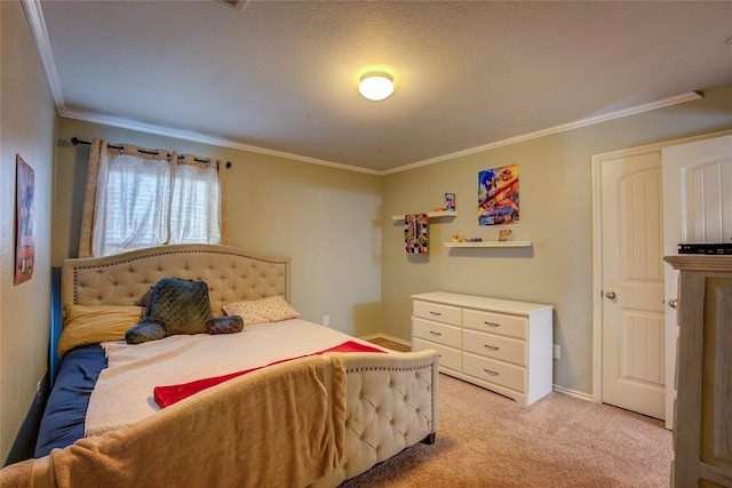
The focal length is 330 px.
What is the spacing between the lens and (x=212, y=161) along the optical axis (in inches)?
130

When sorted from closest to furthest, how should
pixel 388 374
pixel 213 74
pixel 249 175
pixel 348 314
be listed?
pixel 388 374 → pixel 213 74 → pixel 249 175 → pixel 348 314

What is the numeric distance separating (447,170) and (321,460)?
3.25 metres

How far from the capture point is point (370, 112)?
2684 mm

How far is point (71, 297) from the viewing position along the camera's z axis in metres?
2.57

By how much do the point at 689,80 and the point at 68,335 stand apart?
14.6 feet

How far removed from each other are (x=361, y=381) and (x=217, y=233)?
2340 mm

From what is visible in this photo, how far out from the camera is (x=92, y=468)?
0.90 meters

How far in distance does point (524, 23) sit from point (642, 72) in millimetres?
1032

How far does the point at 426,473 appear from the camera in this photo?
1846 millimetres

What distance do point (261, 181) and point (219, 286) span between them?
1.25 metres

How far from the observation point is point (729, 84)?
2.20 m

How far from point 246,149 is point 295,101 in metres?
1.36

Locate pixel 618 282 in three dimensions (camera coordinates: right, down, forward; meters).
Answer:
(2.00, 0.31, 2.64)

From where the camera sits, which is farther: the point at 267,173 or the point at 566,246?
the point at 267,173

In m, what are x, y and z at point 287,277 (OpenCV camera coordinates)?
(-0.87, 0.37, 3.71)

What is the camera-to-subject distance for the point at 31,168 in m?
1.70

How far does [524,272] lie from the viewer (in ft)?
10.5

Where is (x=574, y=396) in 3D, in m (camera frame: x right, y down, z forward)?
(1.78, 1.29, 2.84)

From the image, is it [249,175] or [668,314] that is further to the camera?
[249,175]

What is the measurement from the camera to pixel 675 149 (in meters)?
2.27

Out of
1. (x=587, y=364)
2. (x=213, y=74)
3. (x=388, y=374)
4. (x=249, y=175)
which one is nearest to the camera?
(x=388, y=374)

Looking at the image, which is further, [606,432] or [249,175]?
[249,175]
